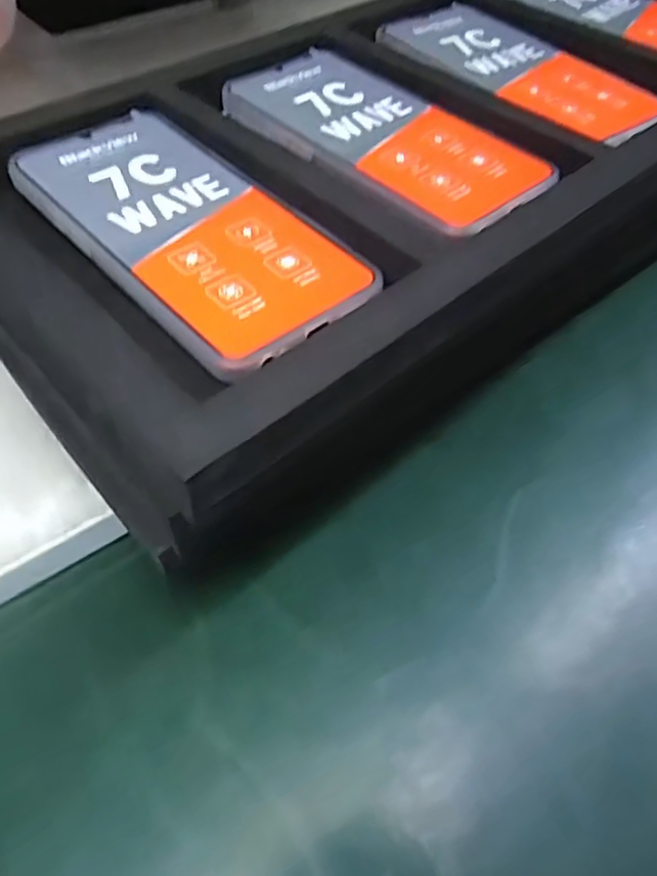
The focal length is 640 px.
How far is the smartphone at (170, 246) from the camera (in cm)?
26.3
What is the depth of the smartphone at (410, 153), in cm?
30.8
